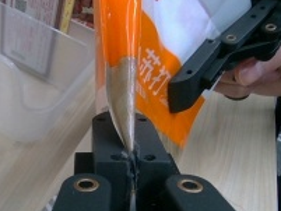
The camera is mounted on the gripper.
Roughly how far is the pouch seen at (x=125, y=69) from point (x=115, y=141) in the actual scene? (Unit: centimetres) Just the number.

2.2

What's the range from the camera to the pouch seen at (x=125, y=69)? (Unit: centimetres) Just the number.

9.3

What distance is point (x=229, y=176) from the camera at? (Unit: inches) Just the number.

11.9

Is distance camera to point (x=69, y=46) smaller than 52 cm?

yes

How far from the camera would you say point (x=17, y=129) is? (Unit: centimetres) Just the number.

22.7

